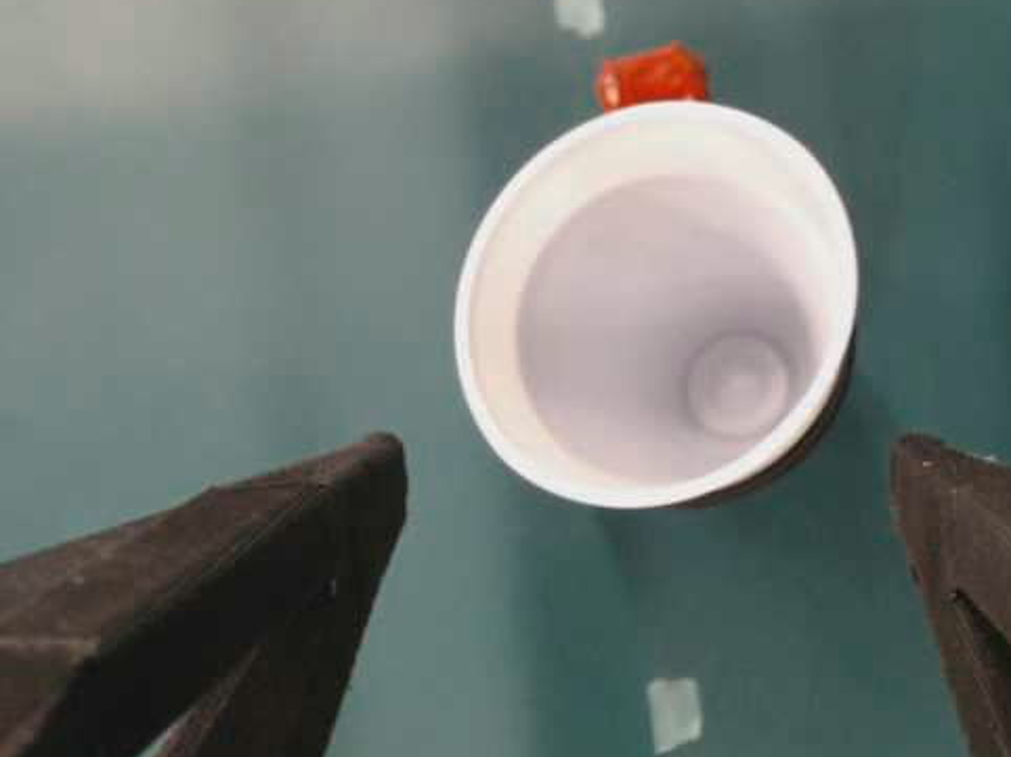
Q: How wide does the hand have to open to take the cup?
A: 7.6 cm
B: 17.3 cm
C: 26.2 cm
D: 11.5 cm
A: A
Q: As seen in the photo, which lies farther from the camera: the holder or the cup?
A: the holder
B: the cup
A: B
